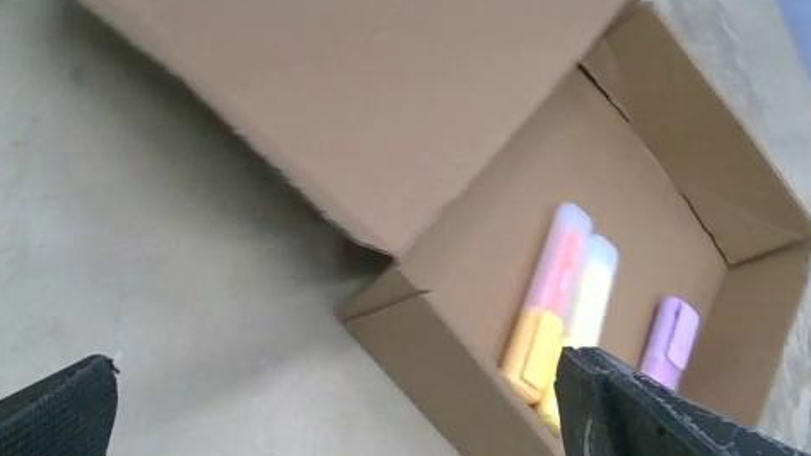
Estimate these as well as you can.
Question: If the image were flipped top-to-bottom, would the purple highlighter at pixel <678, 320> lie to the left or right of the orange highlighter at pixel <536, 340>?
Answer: right

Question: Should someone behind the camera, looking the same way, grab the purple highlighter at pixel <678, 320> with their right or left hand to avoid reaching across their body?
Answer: right

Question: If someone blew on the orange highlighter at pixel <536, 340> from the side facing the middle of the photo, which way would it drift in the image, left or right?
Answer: right

